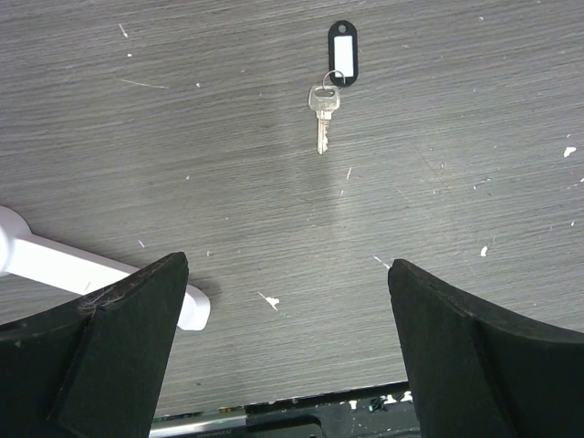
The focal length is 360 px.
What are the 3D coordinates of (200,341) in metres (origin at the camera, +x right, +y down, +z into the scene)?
(-0.082, 0.108, 0.319)

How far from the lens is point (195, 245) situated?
11.86 inches

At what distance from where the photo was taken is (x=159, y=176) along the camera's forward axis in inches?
11.39

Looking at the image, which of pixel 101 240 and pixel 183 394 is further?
pixel 183 394

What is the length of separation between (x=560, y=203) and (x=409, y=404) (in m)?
0.225

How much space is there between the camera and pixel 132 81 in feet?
0.900

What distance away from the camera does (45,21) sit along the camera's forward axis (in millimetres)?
265

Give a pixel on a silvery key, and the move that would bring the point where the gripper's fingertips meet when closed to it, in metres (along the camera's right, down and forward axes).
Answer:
(322, 108), offset (0.026, -0.105, 0.131)

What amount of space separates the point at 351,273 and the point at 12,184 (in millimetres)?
290

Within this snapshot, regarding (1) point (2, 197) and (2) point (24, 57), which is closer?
(2) point (24, 57)

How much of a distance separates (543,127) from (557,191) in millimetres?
56

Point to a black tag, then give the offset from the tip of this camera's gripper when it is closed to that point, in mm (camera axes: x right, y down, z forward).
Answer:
[342,53], offset (41, -145, 122)

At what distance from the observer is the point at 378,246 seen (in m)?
0.305

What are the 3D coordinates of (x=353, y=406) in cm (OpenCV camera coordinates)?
(5.8, 17.5, 33.5)

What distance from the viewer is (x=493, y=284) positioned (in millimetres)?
314

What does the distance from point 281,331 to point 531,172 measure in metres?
0.253

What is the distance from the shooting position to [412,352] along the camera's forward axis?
11.9 cm

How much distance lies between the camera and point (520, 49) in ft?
0.906
